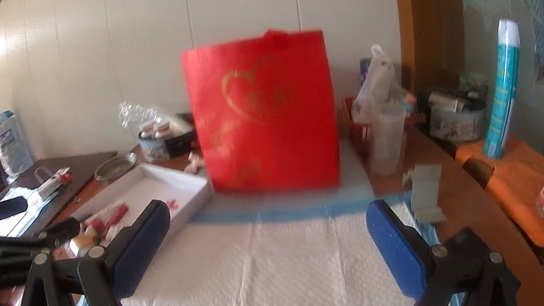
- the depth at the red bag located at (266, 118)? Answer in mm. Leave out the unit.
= 368
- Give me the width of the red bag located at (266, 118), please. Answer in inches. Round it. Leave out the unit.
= 10
